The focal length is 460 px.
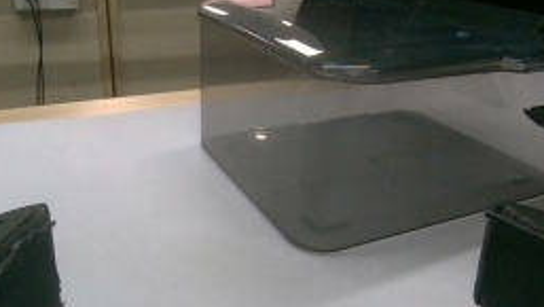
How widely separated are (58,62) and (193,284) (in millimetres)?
1336

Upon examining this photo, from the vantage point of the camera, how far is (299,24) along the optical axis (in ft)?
0.86

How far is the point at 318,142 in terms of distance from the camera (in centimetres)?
22.2

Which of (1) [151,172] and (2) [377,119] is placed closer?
(2) [377,119]

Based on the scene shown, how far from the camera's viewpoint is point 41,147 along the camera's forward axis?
327mm

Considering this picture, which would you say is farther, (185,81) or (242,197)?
(185,81)

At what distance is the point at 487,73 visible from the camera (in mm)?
240

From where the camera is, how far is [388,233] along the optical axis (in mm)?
263

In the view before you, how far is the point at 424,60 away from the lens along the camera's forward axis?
0.720ft

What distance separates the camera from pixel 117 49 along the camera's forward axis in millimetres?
1461

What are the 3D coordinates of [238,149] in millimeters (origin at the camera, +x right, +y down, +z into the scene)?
(-22, -2, 293)

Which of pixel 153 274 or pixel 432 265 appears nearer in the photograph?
pixel 153 274

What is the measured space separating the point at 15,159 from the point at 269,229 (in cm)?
18.8

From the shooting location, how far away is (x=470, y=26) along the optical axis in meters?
0.28

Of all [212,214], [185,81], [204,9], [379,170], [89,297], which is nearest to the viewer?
[89,297]

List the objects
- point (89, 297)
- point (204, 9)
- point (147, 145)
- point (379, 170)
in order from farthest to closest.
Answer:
point (147, 145), point (204, 9), point (379, 170), point (89, 297)

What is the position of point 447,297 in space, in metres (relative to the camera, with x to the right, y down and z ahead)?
(0.084, 0.070, 0.227)

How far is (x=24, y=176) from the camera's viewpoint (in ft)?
0.95

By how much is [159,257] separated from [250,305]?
0.06 m

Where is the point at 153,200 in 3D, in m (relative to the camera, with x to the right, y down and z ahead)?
(-0.074, 0.029, 0.278)

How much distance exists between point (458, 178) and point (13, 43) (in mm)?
1340

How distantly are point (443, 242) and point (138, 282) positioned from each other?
170 millimetres

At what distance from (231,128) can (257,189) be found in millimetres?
45
